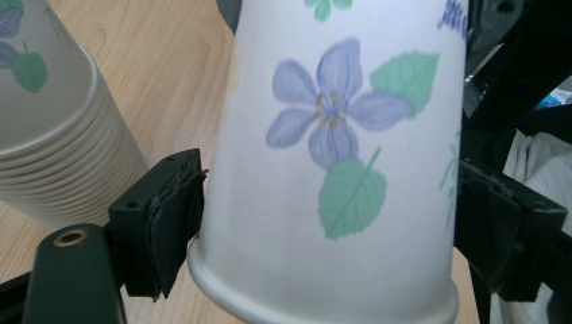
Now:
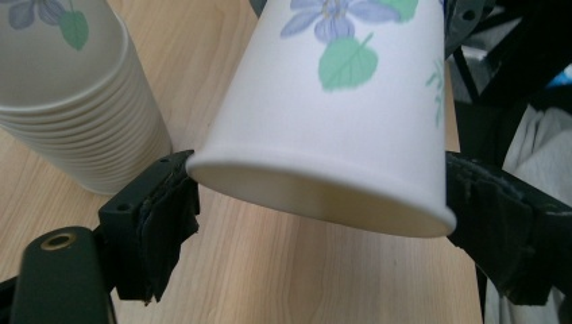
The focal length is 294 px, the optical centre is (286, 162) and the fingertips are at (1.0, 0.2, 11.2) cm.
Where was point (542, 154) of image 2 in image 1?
[536, 181]
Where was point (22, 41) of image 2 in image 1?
out of view
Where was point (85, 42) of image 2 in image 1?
[43, 84]
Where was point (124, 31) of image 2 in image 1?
[93, 69]
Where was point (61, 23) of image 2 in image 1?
[13, 66]
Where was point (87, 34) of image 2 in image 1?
[45, 75]
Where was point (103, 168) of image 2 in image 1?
[72, 211]
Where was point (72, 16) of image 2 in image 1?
[26, 58]
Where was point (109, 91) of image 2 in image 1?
[75, 131]
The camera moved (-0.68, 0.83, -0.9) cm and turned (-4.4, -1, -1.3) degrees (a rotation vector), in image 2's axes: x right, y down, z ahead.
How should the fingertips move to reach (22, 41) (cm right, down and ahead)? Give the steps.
Match in image 1: out of view, so can't triangulate
Estimated depth ≈ 9.9 cm
Right of the camera = (x - centre x) × depth / focal length = (22 - 286) × 9.9 / 294 = -8.9 cm
Down from the camera = (y - centre y) × depth / focal length = (41 - 162) × 9.9 / 294 = -4.1 cm
From the fingertips = (right, down, depth) - fingertips = (-8.9, -4.1, 9.9) - (1.0, 0.2, 11.2) = (-9.9, -4.3, -1.3) cm
Between the fingers? no
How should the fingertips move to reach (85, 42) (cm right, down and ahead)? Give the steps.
Match in image 1: (43, 84)
Lens distortion: small
Corrected for the turn = (43, 84) rotated by (4.4, 1, 1.3) degrees = (48, 55)
Parallax in x = 48 - 85 = -37 px
Pixels from centre = 48 - 286 = -238 px
Depth = (focal length × move right - pixels from centre × move ahead) / parallax = (294 × (-0.68) - (-238) × (-0.9)) / (-37) = (-199.92 - 214.2) / (-37) = -414.12 / (-37) = 11.2 cm
Right of the camera = (x - centre x) × depth / focal length = (85 - 286) × 11.2 / 294 = -7.7 cm
Down from the camera = (y - centre y) × depth / focal length = (42 - 162) × 11.2 / 294 = -4.6 cm
From the fingertips = (right, down, depth) - fingertips = (-7.7, -4.6, 11.2) - (1.0, 0.2, 11.2) = (-8.7, -4.8, 0.0) cm
Between the fingers? no
